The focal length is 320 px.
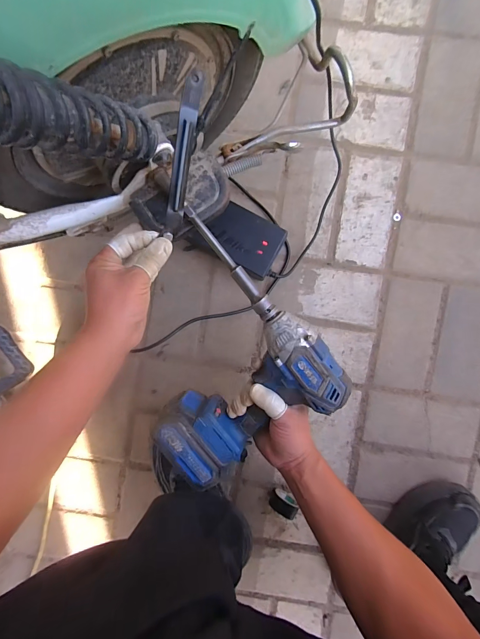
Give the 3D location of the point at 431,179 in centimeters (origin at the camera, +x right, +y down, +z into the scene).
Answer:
(32.0, -23.5, 53.6)

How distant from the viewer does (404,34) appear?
0.518 m

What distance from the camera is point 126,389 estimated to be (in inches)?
22.36

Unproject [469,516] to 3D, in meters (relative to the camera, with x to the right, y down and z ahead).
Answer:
(0.360, 0.309, 0.503)

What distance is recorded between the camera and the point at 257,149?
403 millimetres

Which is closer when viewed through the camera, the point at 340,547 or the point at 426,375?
the point at 340,547

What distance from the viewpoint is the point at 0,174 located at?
0.309 metres

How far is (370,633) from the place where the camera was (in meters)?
0.313

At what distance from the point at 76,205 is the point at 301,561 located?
664mm

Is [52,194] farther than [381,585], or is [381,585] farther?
[52,194]

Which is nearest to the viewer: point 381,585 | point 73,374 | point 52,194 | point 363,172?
point 73,374

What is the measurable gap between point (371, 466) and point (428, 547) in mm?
127

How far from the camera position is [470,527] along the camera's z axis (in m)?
0.502

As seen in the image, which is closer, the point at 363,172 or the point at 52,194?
the point at 52,194

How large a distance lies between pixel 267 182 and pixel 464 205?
33.1 centimetres

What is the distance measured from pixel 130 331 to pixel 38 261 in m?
0.370

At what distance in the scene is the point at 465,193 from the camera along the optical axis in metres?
0.534

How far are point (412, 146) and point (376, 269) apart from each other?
0.693 ft

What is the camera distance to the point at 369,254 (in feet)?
1.781

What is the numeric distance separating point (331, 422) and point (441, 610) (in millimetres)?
274

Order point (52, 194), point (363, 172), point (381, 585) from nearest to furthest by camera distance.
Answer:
1. point (381, 585)
2. point (52, 194)
3. point (363, 172)

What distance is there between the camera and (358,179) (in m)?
0.538

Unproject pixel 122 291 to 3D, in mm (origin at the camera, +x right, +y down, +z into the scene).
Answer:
(-112, -26, 306)
